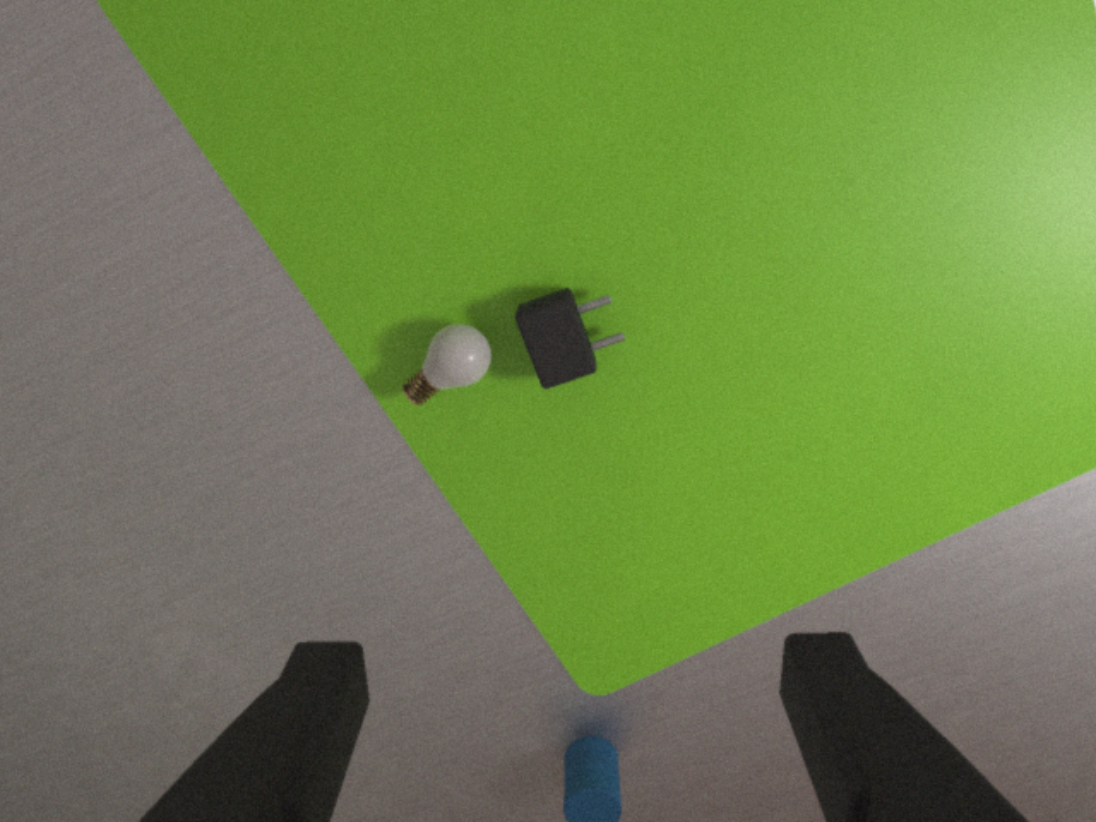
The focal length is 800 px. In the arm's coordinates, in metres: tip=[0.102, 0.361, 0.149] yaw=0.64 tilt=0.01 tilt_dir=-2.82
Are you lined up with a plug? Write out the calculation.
Plug: at (560, 336)
Going straight down, the gripper lands at: (574, 319)
Offset right in the image ≈ -0.006 m
Offset up in the image ≈ -0.008 m
Image right, in the arm's axes = (cos(yaw), sin(yaw)) = (cos(0.64), sin(0.64)) = (0.802, 0.597)
Image up, in the arm's axes = (-sin(yaw), cos(yaw)) = (-0.597, 0.802)
Move = offset right · image right + offset up · image up = -0.006 · (0.802, 0.597) + (-0.008) · (-0.597, 0.802) = (0.000, -0.010) m
Goal = tip + move = (0.102, 0.361) + (0.000, -0.010) = (0.102, 0.351) m
Length of the move = √(0.000² + (-0.010)²) = 0.010 m
Lined up (within 0.02 m)? 0.010 < 0.02, so yes
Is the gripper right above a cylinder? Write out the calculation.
Cylinder: at (591, 781)
Going straight down, the gripper lands at: (574, 319)
Offset right in the image ≈ 0.005 m
Offset up in the image ≈ -0.261 m
Image right, in the arm's axes = (cos(yaw), sin(yaw)) = (cos(0.64), sin(0.64)) = (0.802, 0.597)
Image up, in the arm's axes = (-sin(yaw), cos(yaw)) = (-0.597, 0.802)
Move = offset right · image right + offset up · image up = 0.005 · (0.802, 0.597) + (-0.261) · (-0.597, 0.802) = (0.160, -0.206) m
Goal = tip + move = (0.102, 0.361) + (0.160, -0.206) = (0.262, 0.155) m
Length of the move = √(0.160² + (-0.206)²) = 0.261 m
Lined up (within 0.02 m)? 0.261 ≥ 0.02, so no
